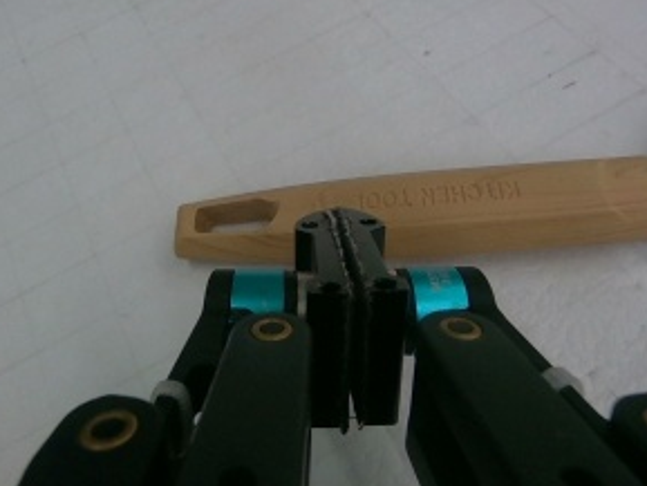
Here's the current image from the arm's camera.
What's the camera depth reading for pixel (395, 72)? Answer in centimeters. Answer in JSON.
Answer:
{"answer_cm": 16.0}
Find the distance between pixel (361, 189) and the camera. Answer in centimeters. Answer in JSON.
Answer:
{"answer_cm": 11.1}
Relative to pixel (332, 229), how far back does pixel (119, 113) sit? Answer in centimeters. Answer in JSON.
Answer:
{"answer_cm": 6.3}
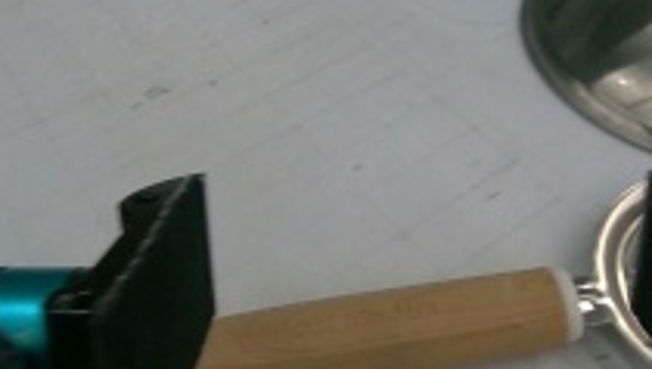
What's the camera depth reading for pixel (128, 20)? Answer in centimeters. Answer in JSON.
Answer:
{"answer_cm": 28.2}
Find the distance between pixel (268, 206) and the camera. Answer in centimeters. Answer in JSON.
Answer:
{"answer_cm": 21.2}
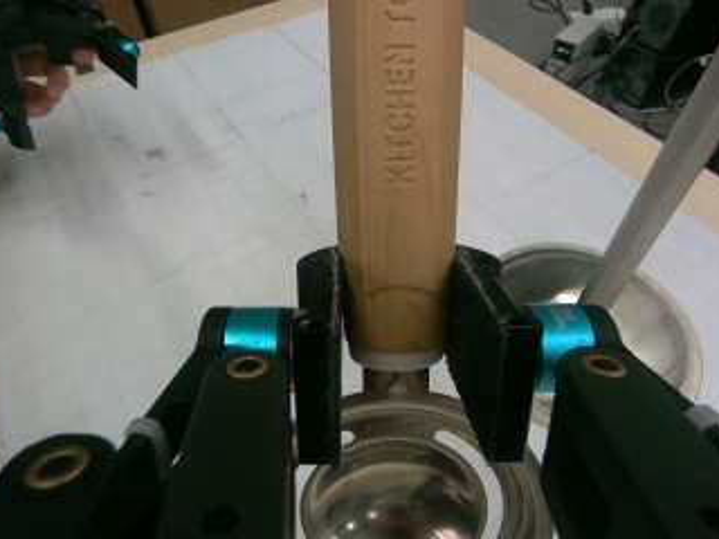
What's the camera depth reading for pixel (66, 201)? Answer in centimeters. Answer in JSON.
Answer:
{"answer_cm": 41.2}
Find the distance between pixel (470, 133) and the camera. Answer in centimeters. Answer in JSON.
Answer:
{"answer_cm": 45.9}
